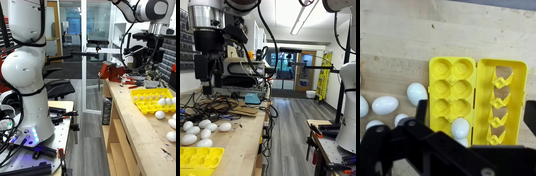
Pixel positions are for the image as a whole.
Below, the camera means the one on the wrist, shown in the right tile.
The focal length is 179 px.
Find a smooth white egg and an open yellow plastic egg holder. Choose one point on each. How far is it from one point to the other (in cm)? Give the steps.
Smooth white egg: at (460, 127), depth ≈ 41.5 cm
Open yellow plastic egg holder: at (452, 92), depth ≈ 41.8 cm
Offset in the image plane ≈ 8.3 cm
Depth offset = 41.8 - 41.5 = 0.3 cm
Distance = sqrt(offset in the image plane^2 + depth offset^2) = sqrt(8.3^2 + 0.3^2) = 8.3 cm
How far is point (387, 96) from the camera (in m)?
0.431
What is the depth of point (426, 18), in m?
0.396
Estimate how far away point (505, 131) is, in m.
0.438
